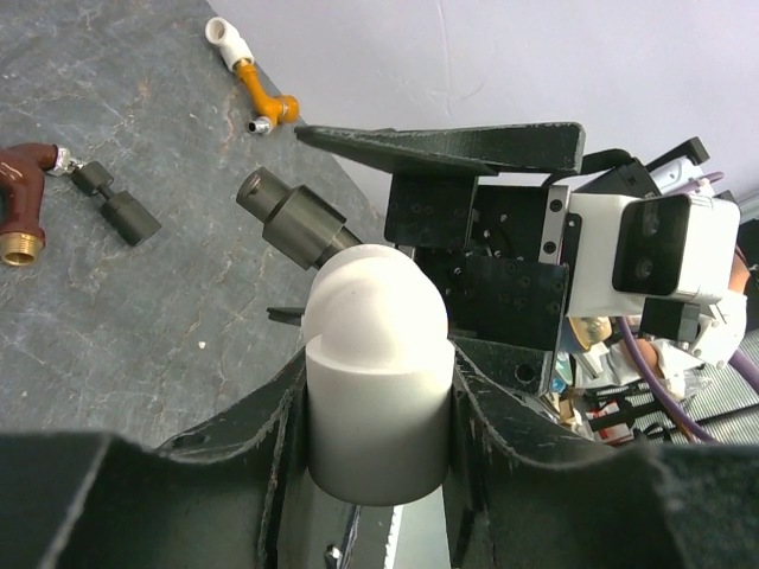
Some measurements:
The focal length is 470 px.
- If tape were laid horizontally from the left edge of the picture, which would it reach using less tape, the white elbow fitting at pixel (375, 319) or the reddish-brown tap?
= the reddish-brown tap
- Which side of the white elbow fitting, left or right in the camera view, faces away from the reddish-brown tap?
= right
- Using screen coordinates where y increases downward, is the dy needed to move a cursor from the reddish-brown tap to the white elbow fitting negative or positive?
= positive
- Would it be incorrect to say the reddish-brown tap sits farther from the lens than the white elbow fitting?
= no
- If pixel size alone were used to judge real size, would that method overestimate or underestimate the reddish-brown tap relative to the white elbow fitting?
= underestimate
